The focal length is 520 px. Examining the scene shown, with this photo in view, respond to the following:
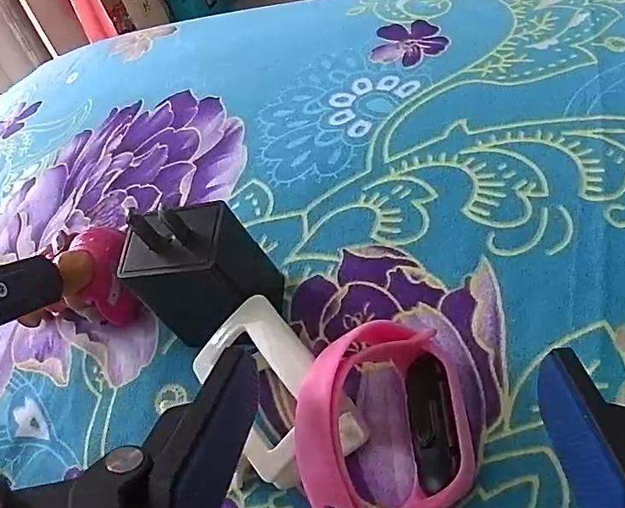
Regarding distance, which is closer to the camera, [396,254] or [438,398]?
[438,398]

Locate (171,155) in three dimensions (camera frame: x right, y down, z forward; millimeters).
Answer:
(-80, -54, 281)

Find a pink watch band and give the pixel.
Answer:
(396, 444)

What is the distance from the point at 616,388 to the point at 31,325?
22.8cm

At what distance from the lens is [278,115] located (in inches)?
10.44

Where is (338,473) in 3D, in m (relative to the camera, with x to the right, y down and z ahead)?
(0.005, 0.049, 0.109)

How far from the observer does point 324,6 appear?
1.083 ft

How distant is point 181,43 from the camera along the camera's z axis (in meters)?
0.379

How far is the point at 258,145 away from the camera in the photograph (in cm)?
25.7

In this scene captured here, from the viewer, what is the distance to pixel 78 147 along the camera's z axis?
0.331 meters

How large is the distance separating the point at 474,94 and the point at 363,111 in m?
0.054

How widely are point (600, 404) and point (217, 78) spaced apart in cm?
29.5

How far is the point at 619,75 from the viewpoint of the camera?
0.653 ft

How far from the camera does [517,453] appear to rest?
134 millimetres

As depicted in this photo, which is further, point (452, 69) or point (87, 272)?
point (452, 69)

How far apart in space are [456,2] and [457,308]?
0.200 meters

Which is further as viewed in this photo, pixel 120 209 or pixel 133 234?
pixel 120 209

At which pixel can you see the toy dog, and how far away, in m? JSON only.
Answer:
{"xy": [99, 276], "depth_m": 0.197}

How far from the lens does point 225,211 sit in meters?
0.165
